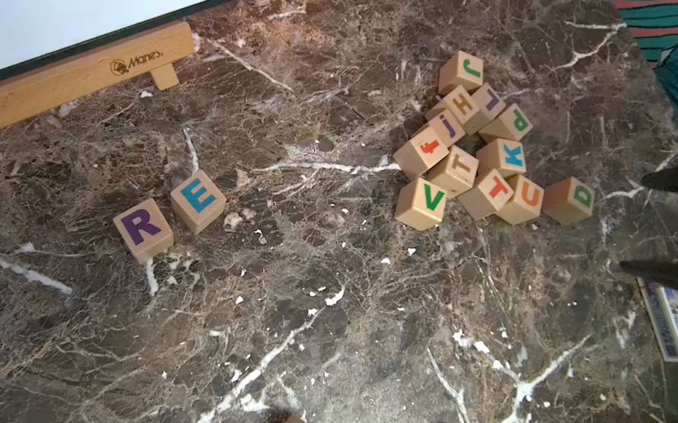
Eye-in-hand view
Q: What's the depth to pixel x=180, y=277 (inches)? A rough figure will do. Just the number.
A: 10
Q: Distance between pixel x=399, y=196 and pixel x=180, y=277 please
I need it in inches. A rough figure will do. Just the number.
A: 8
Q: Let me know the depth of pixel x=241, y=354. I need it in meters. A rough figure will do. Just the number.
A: 0.25
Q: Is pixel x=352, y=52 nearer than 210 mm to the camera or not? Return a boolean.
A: false
